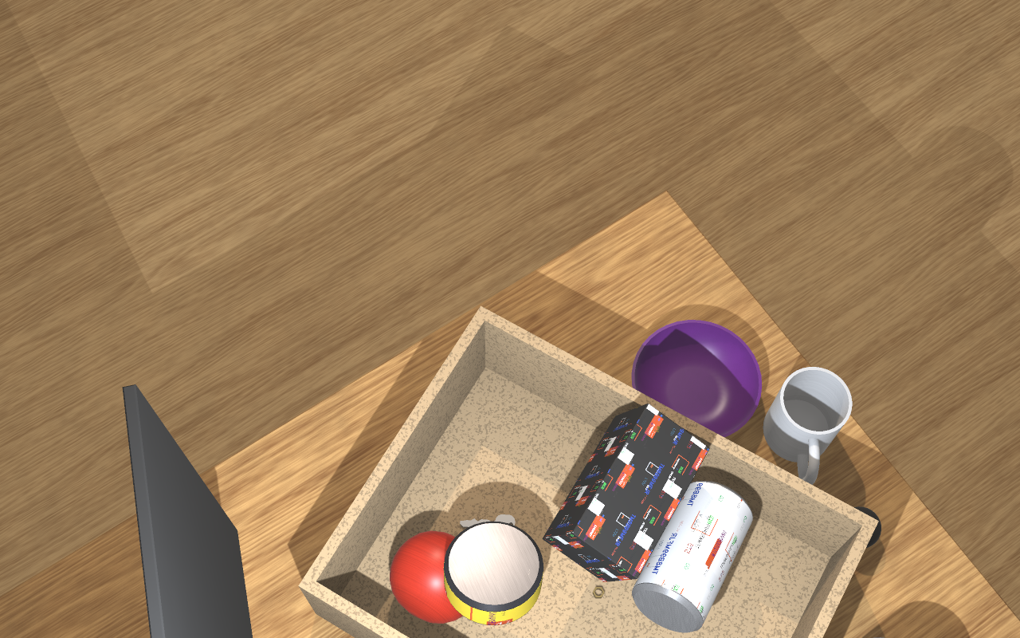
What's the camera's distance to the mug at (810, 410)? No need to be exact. 1.3 metres
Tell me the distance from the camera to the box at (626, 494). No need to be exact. 1.1 metres
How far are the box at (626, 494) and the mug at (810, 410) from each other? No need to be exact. 0.3 metres
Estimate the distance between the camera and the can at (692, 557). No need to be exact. 1.1 metres
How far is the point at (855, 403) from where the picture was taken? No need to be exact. 2.3 metres
